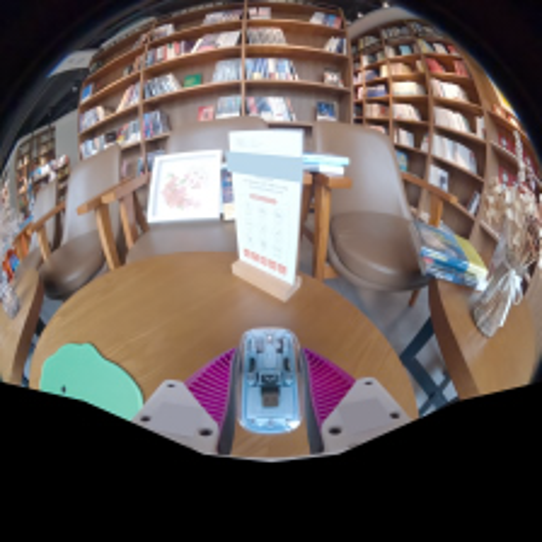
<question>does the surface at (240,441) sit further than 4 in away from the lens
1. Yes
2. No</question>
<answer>1</answer>
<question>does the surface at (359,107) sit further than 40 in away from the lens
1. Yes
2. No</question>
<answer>1</answer>
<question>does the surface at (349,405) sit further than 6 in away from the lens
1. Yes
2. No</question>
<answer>2</answer>
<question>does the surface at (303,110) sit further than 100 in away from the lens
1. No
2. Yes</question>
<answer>1</answer>
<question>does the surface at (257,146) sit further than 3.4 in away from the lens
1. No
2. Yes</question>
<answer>2</answer>
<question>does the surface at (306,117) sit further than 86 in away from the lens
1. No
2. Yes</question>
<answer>1</answer>
